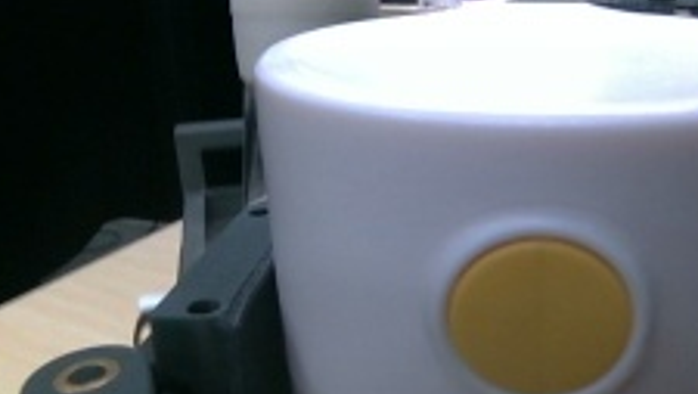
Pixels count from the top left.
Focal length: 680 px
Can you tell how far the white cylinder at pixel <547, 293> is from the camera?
roughly 5.4cm
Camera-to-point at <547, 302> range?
roughly 5.4cm
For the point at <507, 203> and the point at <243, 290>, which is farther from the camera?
the point at <243, 290>
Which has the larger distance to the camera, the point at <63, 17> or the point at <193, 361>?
the point at <63, 17>
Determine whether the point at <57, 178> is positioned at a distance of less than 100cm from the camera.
nope
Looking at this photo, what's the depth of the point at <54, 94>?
roughly 161.5cm
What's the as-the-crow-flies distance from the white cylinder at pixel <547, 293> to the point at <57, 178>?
roughly 173.9cm
